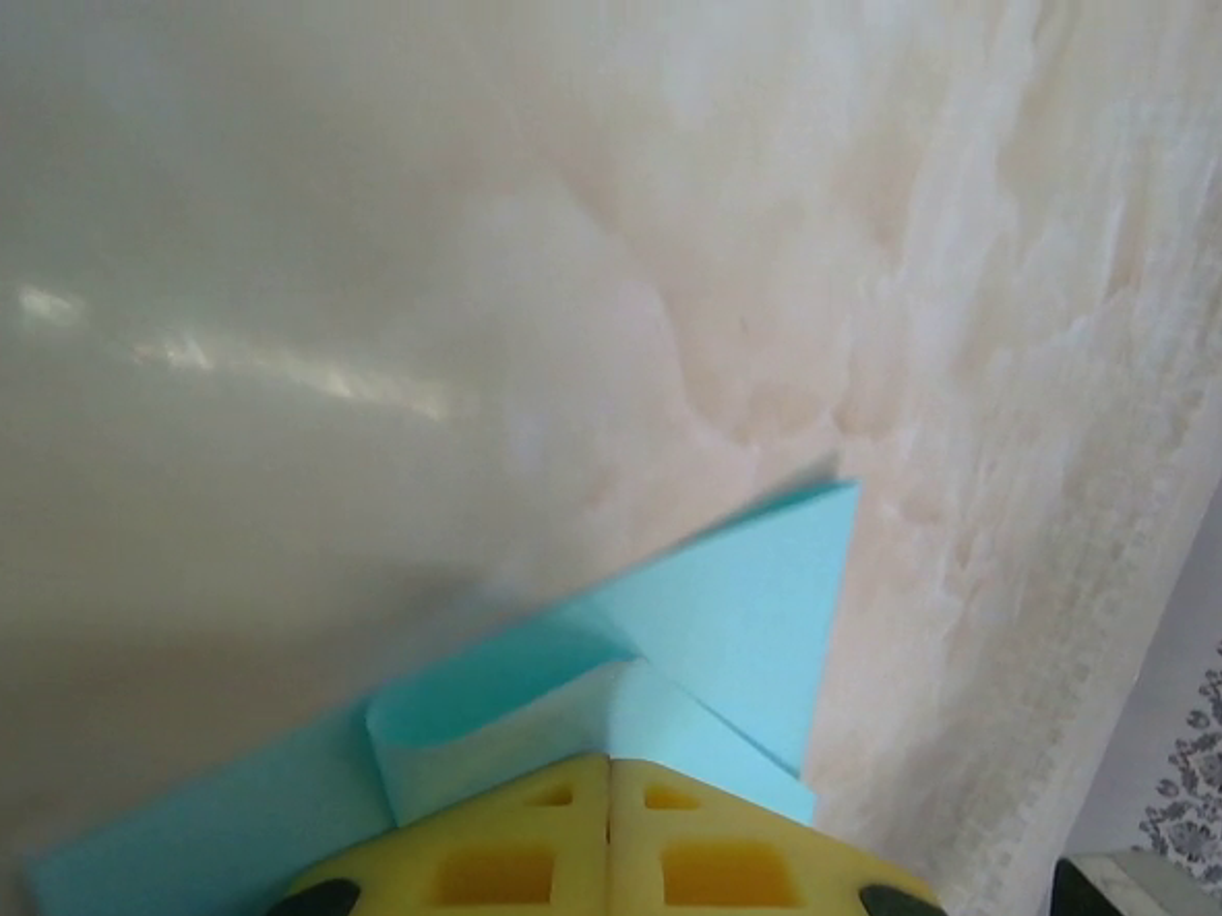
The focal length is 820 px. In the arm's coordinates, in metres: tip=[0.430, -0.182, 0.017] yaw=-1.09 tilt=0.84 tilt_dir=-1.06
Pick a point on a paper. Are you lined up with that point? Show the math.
Paper: pixel (759, 602)
Where the gripper would land if lowered vertically: (593, 790)
Gap right in the picture ≈ 0.029 m
Gap up in the picture ≈ 0.013 m
Picture right, in the arm's axes = (cos(yaw), sin(yaw)) = (cos(-1.09), sin(-1.09)) = (0.462, -0.887)
Picture up, in the arm's axes = (-sin(yaw), cos(yaw)) = (0.887, 0.462)
Move = gap right * picture right + gap up * picture up = 0.029 * (0.462, -0.887) + 0.013 * (0.887, 0.462) = (0.025, -0.020) m
Target = tip + move = (0.430, -0.182) + (0.025, -0.020) = (0.455, -0.202) m
Distance to move = sqrt(0.025^2 + (-0.020)^2) = 0.032 m
Lined up (within 0.02 m)? 0.032 >= 0.02, so no
